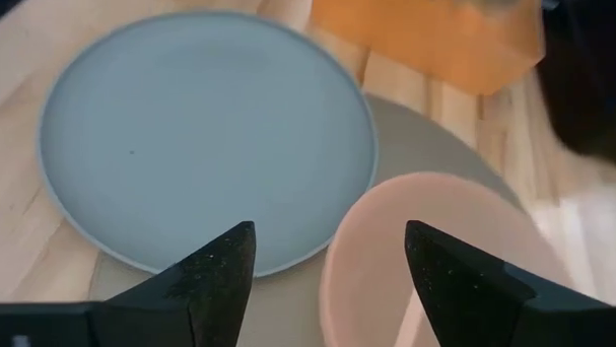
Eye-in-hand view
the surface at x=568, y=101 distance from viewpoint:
38.7 cm.
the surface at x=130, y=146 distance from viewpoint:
25.2 cm.
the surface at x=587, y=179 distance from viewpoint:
37.0 cm.
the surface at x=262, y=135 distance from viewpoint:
28.7 cm.
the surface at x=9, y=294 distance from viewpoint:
19.0 cm.
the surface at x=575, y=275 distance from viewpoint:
30.5 cm.
